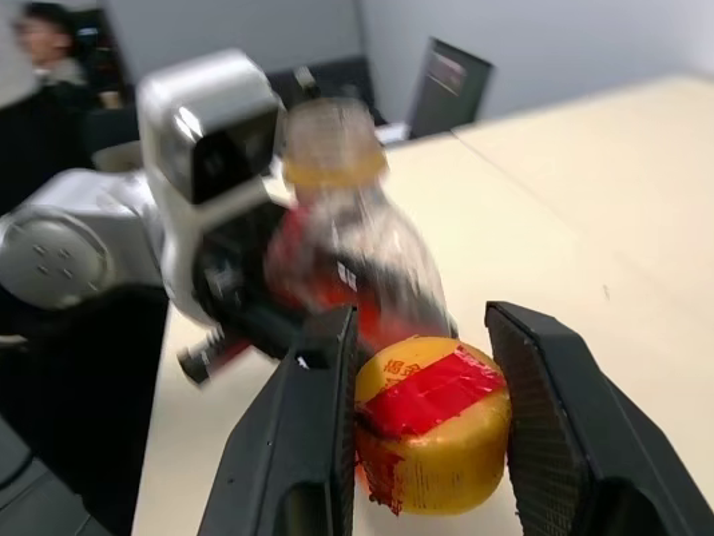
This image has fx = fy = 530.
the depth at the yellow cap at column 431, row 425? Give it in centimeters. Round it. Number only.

8

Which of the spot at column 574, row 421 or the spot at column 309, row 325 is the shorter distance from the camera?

spot at column 574, row 421

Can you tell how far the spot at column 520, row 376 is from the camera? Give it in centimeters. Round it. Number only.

8

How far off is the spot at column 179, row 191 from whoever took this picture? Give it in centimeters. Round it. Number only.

20

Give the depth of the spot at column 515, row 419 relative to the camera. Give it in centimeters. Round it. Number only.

8

